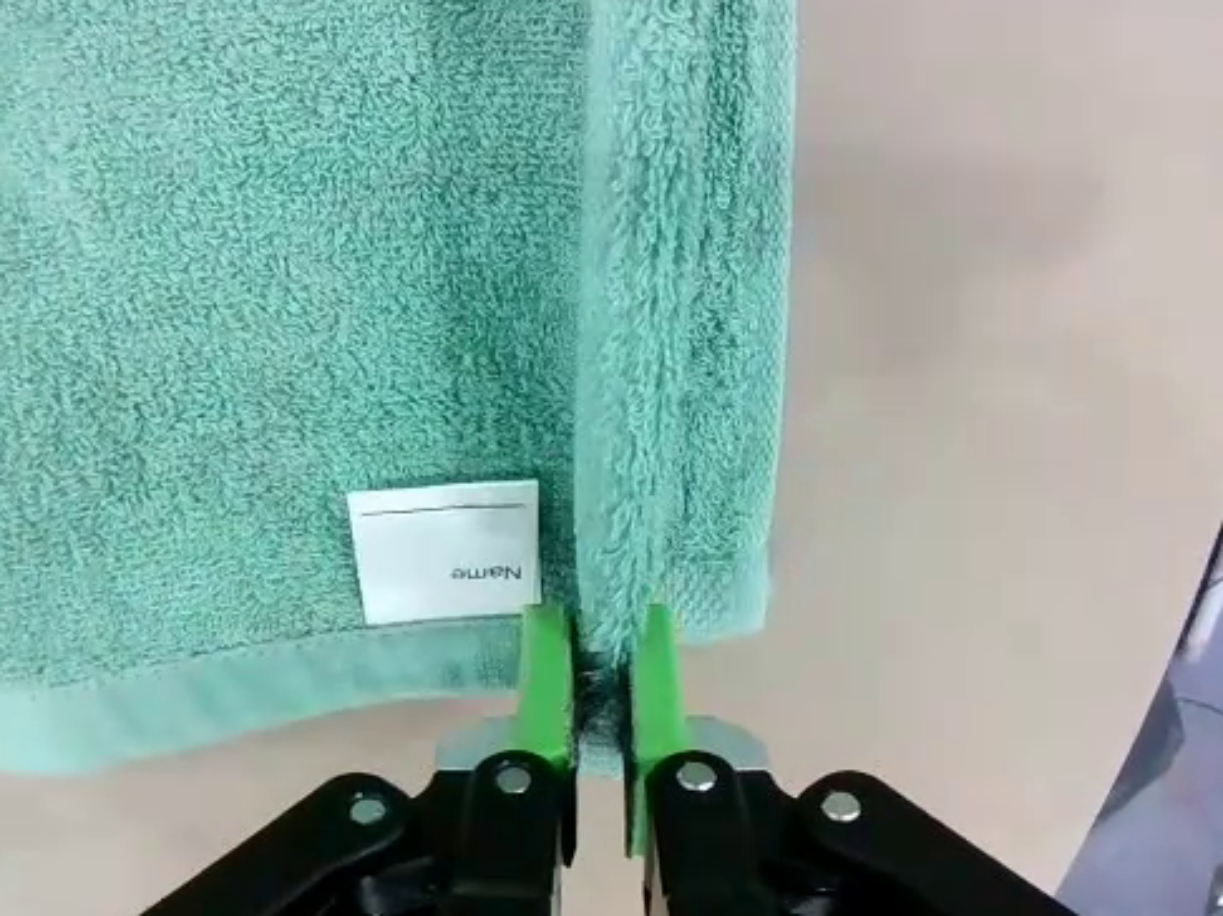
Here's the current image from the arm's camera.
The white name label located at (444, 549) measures 1.2 inches across.
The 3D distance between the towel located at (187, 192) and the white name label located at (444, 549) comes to 2.8 inches.
